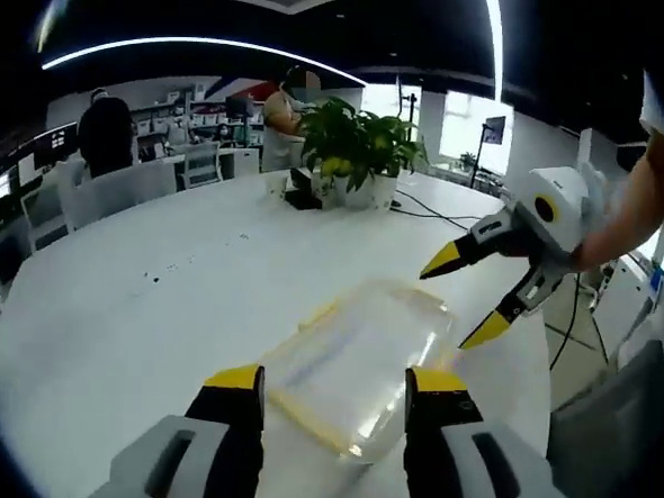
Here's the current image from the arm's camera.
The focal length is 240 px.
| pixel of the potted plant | (358, 148) |
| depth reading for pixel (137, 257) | 0.366 m. |
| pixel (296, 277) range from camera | 0.367 m. |
